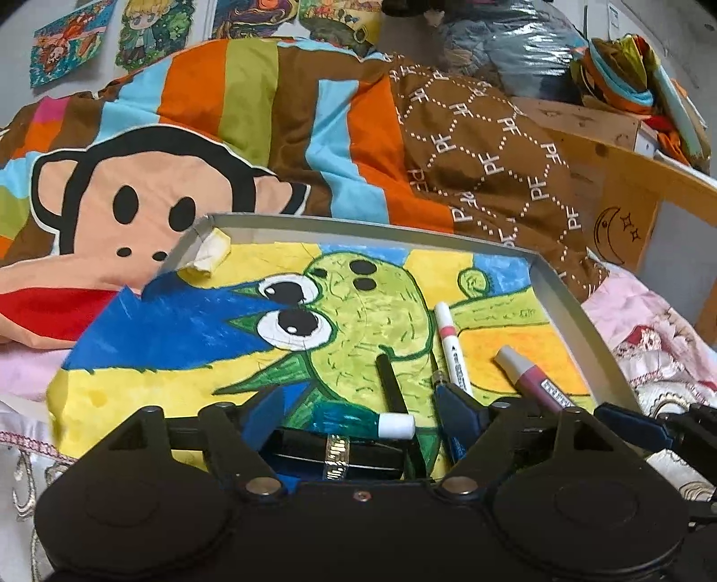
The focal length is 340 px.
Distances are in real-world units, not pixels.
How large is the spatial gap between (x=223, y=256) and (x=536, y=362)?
0.296 meters

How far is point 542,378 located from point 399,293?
141 millimetres

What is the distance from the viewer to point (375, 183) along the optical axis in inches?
15.45

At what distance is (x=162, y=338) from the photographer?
0.196 meters

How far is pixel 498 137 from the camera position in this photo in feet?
1.303

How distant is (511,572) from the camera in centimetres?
3.6

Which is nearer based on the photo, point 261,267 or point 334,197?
point 261,267

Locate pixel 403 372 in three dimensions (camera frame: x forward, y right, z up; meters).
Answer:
(0.228, 0.028, -0.044)

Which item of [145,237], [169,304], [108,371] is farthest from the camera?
[145,237]

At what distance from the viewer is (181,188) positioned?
0.314 m

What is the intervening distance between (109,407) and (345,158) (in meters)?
0.391

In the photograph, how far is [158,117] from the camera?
30.2cm

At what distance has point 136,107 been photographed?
0.968 feet

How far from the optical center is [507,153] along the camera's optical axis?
1.293 ft

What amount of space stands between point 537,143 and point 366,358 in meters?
0.406

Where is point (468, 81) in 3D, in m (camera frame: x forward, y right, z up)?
(0.465, 0.185, 0.398)

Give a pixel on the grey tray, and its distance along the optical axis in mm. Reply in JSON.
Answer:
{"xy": [578, 323], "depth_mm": 260}

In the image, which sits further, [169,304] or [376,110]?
[376,110]
